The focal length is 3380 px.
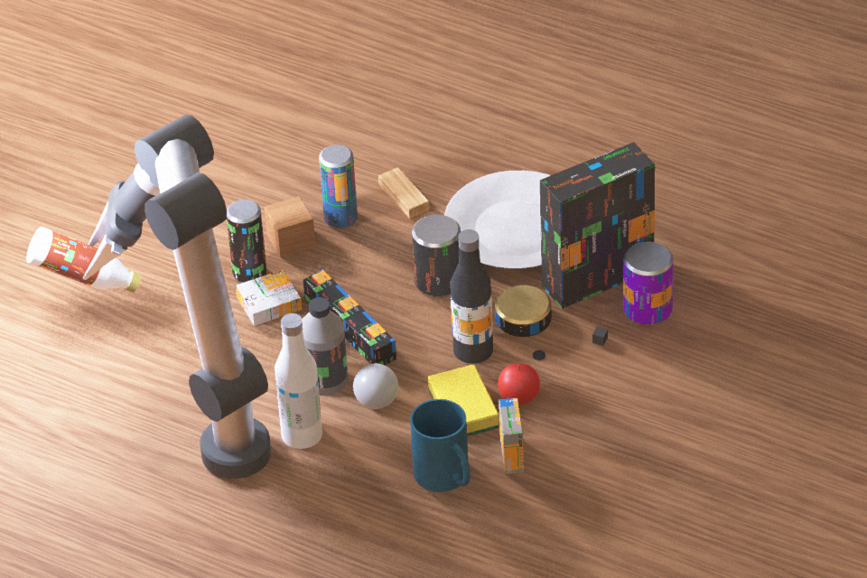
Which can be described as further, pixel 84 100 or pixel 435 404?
pixel 84 100

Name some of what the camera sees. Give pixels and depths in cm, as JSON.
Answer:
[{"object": "can", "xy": [648, 283], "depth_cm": 503.2}]

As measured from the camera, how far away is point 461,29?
5626 mm

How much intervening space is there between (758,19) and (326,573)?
4.563 ft

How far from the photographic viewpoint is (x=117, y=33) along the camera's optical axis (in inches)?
222.52

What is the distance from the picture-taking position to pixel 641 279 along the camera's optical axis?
5.03 meters

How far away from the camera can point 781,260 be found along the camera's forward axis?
17.023 ft

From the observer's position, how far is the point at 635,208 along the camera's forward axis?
507.2cm

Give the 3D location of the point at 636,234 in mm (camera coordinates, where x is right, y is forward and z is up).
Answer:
(307, 5110, 83)

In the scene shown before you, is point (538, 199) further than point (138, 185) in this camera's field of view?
Yes

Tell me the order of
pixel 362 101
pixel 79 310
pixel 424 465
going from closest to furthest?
pixel 424 465, pixel 79 310, pixel 362 101

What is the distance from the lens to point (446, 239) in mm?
5089

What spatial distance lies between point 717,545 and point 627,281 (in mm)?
483

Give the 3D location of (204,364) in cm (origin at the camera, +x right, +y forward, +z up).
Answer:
(-32.4, 478.8, -10.7)

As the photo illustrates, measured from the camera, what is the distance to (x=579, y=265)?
5.09 m

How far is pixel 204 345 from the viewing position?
4760 millimetres

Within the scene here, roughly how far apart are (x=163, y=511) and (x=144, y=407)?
0.21 m

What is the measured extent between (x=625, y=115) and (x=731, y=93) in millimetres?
179
